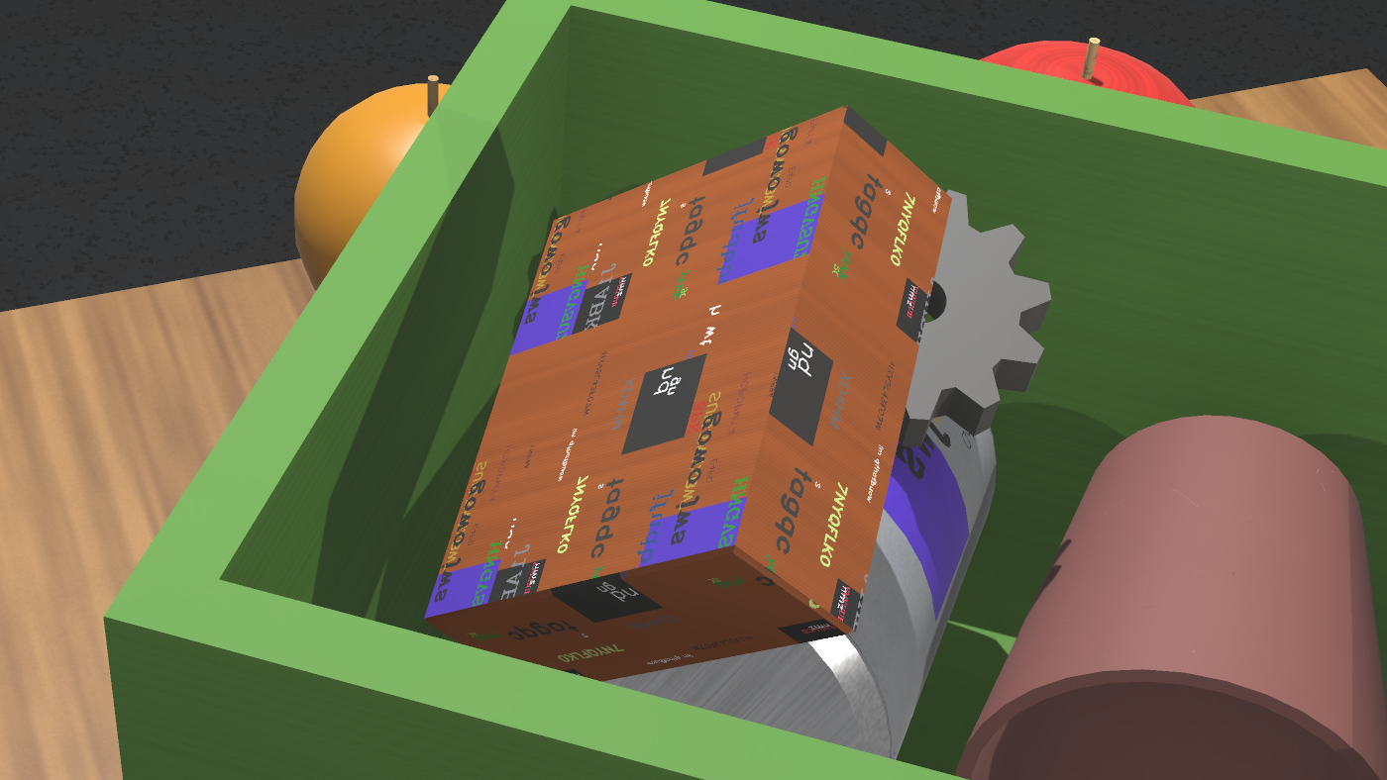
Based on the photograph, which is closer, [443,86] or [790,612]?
[790,612]

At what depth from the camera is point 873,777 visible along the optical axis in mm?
344

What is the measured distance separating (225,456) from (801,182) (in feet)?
0.336

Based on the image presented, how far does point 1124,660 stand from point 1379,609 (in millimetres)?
139

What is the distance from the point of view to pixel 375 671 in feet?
1.154

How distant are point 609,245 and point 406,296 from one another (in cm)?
3.9

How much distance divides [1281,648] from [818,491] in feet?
0.364

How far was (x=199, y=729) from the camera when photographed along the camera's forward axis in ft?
1.203

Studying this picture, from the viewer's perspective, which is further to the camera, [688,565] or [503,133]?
[503,133]

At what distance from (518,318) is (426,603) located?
0.065m

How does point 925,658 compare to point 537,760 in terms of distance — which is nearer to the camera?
point 537,760

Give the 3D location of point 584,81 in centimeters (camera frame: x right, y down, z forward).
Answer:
(-2.3, -6.5, 50.3)

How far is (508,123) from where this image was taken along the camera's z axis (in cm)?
46.6

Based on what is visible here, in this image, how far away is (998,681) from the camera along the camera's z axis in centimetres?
45.0

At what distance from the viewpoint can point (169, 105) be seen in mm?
2124

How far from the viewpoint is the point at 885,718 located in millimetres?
417

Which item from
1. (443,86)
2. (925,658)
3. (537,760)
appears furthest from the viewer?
(443,86)

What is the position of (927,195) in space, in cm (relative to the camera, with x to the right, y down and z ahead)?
(3.9, -3.2, 39.6)

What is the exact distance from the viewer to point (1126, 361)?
51.0 cm

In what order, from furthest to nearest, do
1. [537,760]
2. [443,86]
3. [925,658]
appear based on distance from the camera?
1. [443,86]
2. [925,658]
3. [537,760]

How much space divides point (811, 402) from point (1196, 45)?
205.7 centimetres

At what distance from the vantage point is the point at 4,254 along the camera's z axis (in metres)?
1.950

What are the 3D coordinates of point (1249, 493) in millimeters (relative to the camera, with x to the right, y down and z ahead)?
(108, 20, 461)
